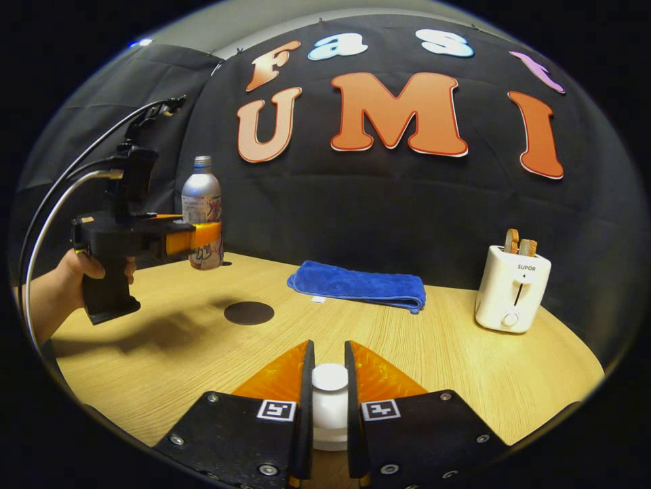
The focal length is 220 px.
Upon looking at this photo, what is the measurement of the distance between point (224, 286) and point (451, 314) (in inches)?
21.63

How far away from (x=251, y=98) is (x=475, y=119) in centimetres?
79.7

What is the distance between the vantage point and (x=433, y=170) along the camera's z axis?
473 millimetres

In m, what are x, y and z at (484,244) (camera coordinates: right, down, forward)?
(0.415, -0.002, 0.456)

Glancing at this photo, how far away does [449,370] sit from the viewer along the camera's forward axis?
0.693 ft

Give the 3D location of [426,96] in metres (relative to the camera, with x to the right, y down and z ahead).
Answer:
(0.274, -0.463, 0.413)

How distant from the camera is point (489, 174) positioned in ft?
1.319

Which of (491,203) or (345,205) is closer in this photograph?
(491,203)

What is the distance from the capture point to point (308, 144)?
602 millimetres

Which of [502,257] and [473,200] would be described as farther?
[473,200]

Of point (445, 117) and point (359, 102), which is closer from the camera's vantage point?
point (445, 117)

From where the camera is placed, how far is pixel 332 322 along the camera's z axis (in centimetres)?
37.3

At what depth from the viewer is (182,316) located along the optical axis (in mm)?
339

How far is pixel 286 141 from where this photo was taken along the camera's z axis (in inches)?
24.69

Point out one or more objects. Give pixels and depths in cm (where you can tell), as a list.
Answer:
- white toaster [513,288]
- teacup lid [329,384]
- folded blue cloth [359,285]: 52.1 cm

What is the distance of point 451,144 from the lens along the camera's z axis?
42.8cm

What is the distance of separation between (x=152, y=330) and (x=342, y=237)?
0.551 metres

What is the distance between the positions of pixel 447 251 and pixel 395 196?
217 mm
